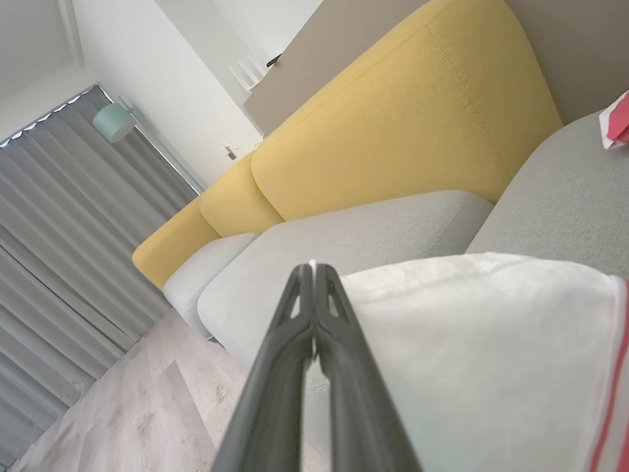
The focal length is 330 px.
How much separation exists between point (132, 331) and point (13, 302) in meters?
0.954

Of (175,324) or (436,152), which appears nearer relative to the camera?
(436,152)

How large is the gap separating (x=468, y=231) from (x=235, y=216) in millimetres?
1590

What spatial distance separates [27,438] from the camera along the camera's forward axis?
8.430 feet

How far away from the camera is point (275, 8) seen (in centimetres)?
150.4

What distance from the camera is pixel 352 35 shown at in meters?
1.054

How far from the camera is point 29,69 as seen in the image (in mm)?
2610

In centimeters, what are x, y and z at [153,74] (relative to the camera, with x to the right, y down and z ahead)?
(-104.7, -104.9, 215.1)

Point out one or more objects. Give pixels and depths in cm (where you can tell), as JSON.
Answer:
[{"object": "white panel", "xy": [475, 342]}, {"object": "wooden floor", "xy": [150, 410], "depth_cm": 164.7}]

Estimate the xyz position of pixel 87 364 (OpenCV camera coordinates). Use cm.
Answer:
(-202.3, 114.7, 284.4)

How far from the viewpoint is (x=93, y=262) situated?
2933mm

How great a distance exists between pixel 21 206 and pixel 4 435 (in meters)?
1.901

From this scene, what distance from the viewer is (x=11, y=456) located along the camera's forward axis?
249.5 centimetres

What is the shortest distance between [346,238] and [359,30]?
2.216ft

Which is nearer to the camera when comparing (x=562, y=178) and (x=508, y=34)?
(x=562, y=178)

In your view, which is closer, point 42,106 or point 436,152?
point 436,152

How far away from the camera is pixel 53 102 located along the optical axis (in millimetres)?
2852

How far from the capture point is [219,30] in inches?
67.63
